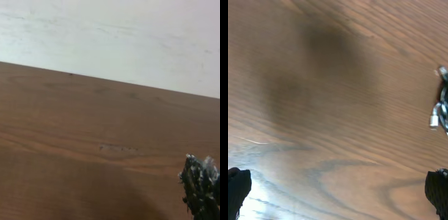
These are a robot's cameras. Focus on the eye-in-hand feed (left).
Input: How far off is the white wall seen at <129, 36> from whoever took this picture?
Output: The depth is 0.537 m.
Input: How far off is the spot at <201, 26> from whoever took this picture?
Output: The depth is 0.531 m.
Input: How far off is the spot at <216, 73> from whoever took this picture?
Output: The depth is 0.597 m.
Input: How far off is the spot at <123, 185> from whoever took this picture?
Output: The depth is 0.295 m.
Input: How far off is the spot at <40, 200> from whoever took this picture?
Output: The depth is 0.244 m.
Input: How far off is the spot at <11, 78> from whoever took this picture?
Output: The depth is 0.494 m.
